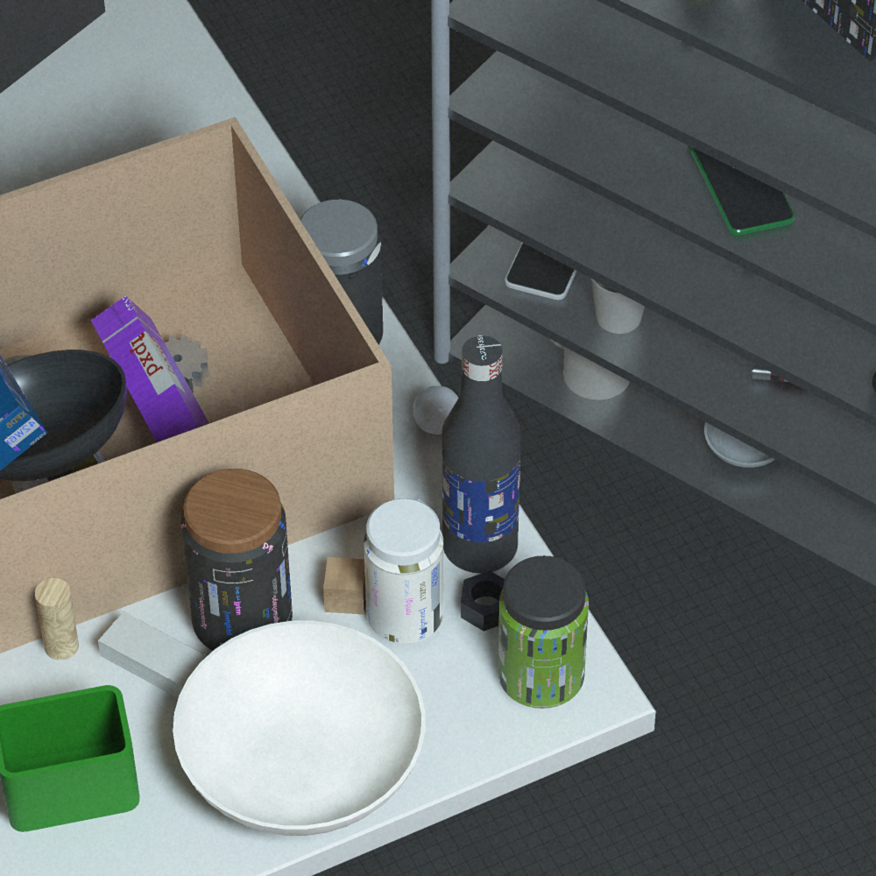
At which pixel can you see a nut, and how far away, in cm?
[479, 589], 239.4 cm

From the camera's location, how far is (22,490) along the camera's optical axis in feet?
7.901

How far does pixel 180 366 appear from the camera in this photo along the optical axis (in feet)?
8.297

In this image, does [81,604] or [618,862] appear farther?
[618,862]

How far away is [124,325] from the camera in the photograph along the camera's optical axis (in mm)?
2497

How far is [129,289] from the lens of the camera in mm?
2586

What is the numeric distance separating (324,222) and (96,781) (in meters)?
0.514

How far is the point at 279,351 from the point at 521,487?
112.6cm

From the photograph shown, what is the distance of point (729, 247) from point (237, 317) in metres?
0.879

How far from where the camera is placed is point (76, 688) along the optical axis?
2.349m

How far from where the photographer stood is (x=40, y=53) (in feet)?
8.761

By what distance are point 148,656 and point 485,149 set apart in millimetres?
1394

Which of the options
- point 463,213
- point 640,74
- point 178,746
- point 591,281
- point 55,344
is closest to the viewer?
point 178,746

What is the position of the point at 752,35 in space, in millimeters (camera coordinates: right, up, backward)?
(321, 410, -3123)

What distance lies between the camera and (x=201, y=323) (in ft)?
8.480

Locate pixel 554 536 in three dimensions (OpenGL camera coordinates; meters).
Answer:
(0.137, -0.116, -3.610)

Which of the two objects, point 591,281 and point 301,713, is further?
point 591,281

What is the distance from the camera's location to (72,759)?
2.303 meters
